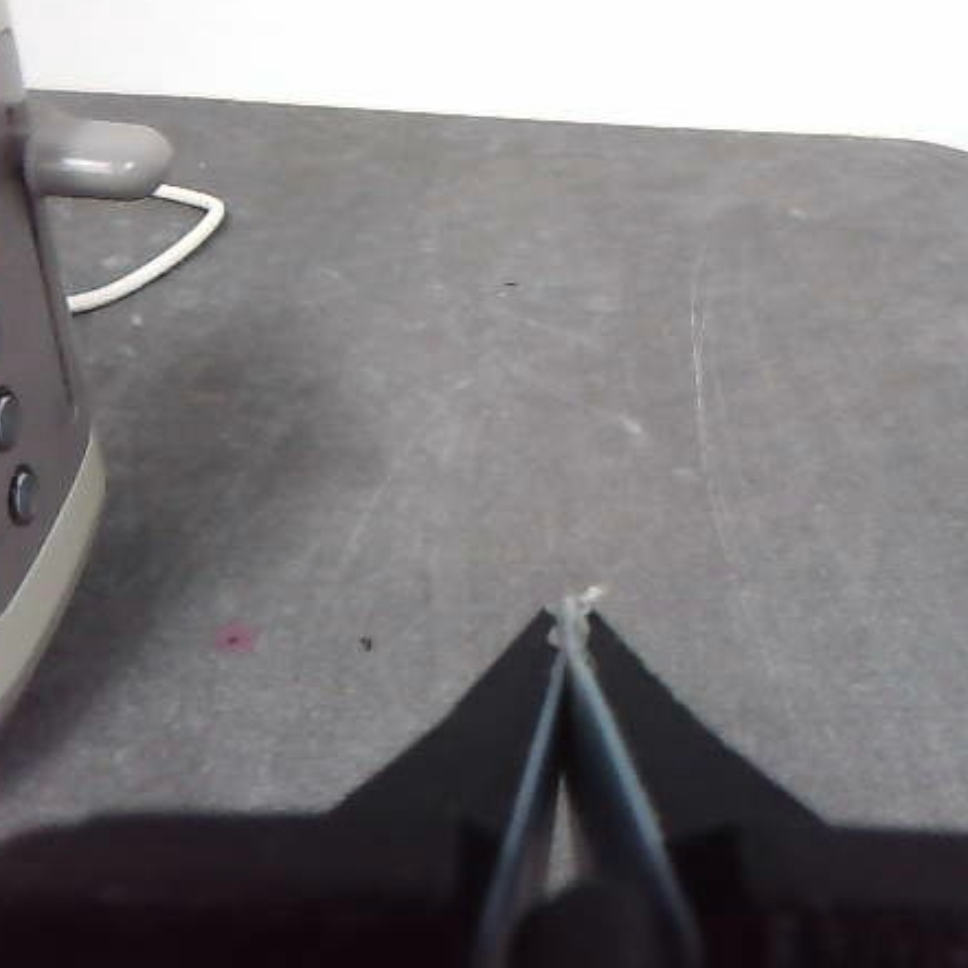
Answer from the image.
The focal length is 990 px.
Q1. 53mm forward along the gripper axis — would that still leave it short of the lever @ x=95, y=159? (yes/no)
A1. yes

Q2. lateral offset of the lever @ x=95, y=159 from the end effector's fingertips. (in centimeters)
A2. left: 11.0cm

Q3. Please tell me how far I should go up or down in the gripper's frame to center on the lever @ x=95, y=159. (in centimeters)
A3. up: 5.0cm

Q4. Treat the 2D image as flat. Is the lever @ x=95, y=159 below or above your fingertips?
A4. above

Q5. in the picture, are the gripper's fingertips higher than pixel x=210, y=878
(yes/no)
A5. yes

